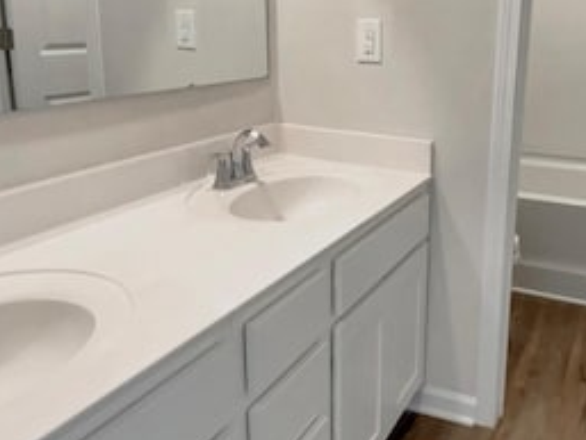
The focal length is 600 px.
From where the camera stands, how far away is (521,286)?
8.82ft

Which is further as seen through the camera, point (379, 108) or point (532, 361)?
point (532, 361)

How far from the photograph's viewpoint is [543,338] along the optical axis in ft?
7.58

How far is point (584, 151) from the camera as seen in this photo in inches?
111

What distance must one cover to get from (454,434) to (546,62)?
1.89 m

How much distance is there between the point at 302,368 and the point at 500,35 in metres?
0.95

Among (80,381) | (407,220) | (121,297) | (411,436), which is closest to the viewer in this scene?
(80,381)

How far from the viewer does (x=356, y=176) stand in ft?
5.51

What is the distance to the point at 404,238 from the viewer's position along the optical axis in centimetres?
159

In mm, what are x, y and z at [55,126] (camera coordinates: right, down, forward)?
(-463, -200, 1340)

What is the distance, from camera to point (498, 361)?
1.81 metres

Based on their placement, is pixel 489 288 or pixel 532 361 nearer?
pixel 489 288

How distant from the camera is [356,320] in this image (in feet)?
4.57

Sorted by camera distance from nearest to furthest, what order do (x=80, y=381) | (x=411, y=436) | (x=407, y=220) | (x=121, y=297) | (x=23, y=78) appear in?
1. (x=80, y=381)
2. (x=121, y=297)
3. (x=23, y=78)
4. (x=407, y=220)
5. (x=411, y=436)

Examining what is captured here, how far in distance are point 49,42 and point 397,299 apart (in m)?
1.00

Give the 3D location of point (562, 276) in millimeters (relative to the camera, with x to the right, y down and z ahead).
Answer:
(1227, 260, 2565)

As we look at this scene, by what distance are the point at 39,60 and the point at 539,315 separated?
2095 millimetres

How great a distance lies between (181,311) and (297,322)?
27cm

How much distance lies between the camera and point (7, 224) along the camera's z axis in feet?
4.12

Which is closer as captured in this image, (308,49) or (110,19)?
(110,19)

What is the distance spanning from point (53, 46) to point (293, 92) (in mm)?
736

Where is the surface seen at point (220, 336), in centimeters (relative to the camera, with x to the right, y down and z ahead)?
(-10, 17, 96)

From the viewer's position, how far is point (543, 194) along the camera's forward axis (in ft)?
9.02
